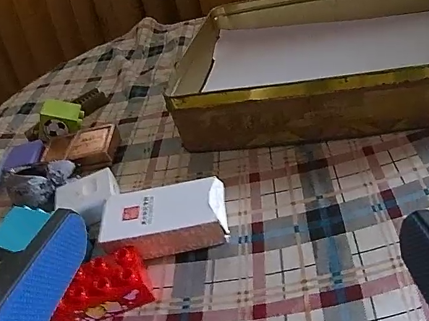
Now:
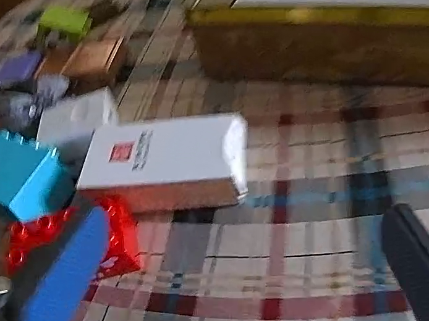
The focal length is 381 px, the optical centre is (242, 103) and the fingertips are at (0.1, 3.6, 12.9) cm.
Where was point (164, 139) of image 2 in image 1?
[162, 200]
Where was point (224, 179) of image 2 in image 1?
[213, 222]
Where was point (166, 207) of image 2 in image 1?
[170, 251]
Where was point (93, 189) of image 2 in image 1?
[111, 242]
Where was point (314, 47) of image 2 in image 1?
[271, 119]
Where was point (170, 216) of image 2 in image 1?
[174, 258]
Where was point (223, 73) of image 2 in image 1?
[201, 147]
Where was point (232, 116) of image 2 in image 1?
[212, 178]
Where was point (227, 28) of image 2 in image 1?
[201, 111]
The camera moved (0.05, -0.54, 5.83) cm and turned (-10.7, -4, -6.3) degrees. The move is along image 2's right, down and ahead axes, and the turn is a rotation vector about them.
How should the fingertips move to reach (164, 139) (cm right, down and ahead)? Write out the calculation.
Match in image 1: (162, 200)
Lens distortion: too large to triangulate
Estimated depth ≈ 17.7 cm
Right of the camera = (x − centre x) × depth ÷ focal length = (164 − 242) × 17.7 ÷ 381 = -3.6 cm
Down from the camera = (y − centre y) × depth ÷ focal length = (139 − 103) × 17.7 ÷ 381 = 1.7 cm
Offset = (right, down, depth) − fingertips = (-3.6, 1.7, 17.7) − (0.1, 3.6, 12.9) = (-3.7, -1.9, 4.8) cm
Between the fingers? no
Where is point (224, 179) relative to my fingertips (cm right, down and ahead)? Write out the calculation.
Match in image 1: (213, 222)
Lens distortion: too large to triangulate
Estimated depth ≈ 15.8 cm
Right of the camera = (x − centre x) × depth ÷ focal length = (224 − 242) × 15.8 ÷ 381 = -0.7 cm
Down from the camera = (y − centre y) × depth ÷ focal length = (179 − 103) × 15.8 ÷ 381 = 3.2 cm
Offset = (right, down, depth) − fingertips = (-0.7, 3.2, 15.8) − (0.1, 3.6, 12.9) = (-0.8, -0.4, 2.9) cm
Between the fingers? no
